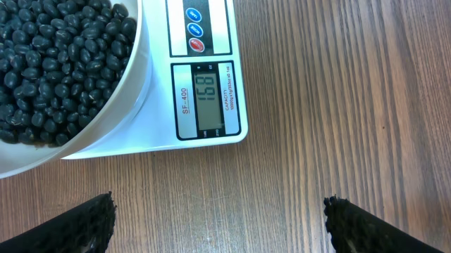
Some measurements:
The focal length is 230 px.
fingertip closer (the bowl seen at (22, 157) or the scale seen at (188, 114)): the scale
